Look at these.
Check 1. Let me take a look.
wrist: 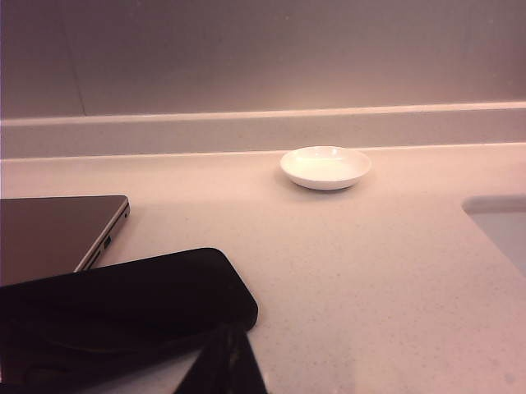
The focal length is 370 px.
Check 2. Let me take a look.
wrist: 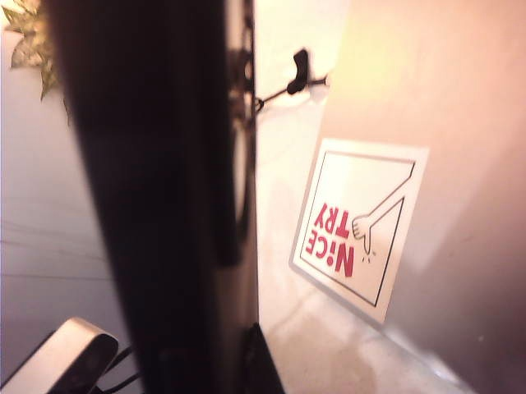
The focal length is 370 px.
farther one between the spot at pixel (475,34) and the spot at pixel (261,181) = the spot at pixel (261,181)
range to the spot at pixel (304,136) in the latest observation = 31.9 cm
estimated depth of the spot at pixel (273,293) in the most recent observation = 31.2 cm
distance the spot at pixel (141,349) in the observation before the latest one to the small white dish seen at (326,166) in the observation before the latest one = 30.0 cm
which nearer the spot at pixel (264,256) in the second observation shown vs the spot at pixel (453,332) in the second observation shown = the spot at pixel (453,332) in the second observation shown
